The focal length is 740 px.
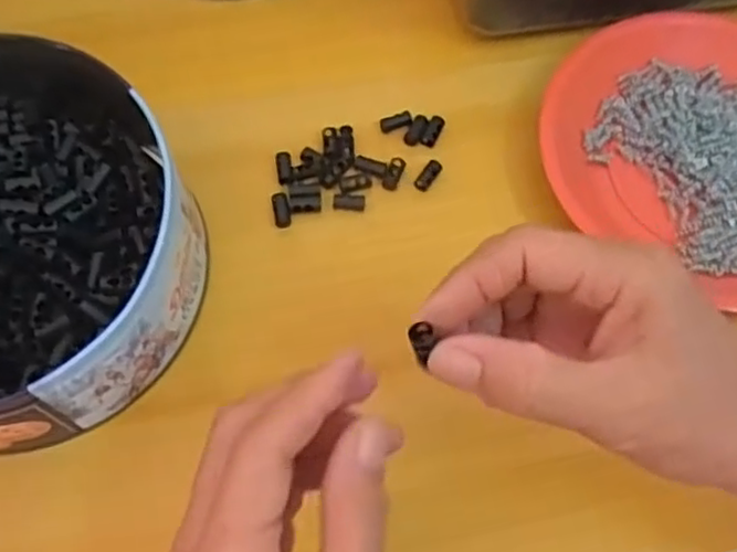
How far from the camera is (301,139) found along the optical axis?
0.423 m

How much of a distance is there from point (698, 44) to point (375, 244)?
9.31 inches

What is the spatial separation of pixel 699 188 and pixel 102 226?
323 millimetres

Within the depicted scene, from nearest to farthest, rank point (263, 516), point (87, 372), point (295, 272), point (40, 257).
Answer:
1. point (263, 516)
2. point (87, 372)
3. point (40, 257)
4. point (295, 272)

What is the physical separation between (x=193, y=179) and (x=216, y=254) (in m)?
0.045

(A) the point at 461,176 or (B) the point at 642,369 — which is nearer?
(B) the point at 642,369

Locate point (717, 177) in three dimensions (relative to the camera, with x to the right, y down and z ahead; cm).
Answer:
(19.6, -5.6, 41.3)

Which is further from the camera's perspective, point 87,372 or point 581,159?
point 581,159

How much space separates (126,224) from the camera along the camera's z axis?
372mm

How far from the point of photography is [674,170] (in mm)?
419

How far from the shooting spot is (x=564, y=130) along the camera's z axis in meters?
0.416

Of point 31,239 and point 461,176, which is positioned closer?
point 31,239

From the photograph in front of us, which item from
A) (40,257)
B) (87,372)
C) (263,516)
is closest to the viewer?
(263,516)

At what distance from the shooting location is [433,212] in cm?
41.5

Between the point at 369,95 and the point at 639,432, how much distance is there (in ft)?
0.890

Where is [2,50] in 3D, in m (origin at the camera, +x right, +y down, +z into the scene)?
(-0.200, -0.123, 0.402)

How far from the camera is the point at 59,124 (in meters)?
0.400

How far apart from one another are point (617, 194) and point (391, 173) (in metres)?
0.129

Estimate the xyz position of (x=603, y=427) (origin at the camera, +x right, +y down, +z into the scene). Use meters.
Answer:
(0.074, 0.048, 0.232)

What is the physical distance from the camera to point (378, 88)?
0.438 meters

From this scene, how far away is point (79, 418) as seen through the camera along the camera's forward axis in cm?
34.2

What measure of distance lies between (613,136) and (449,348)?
0.248 metres

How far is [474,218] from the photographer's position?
414mm
